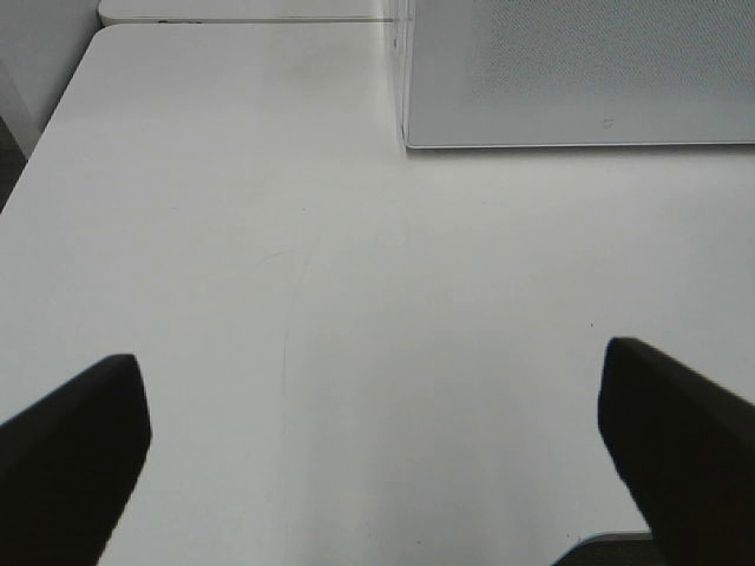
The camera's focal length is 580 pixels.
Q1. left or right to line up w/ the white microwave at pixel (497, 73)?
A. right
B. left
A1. A

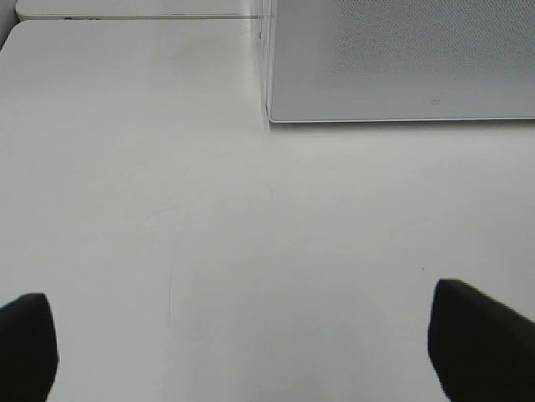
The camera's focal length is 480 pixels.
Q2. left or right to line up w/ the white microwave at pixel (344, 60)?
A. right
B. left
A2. A

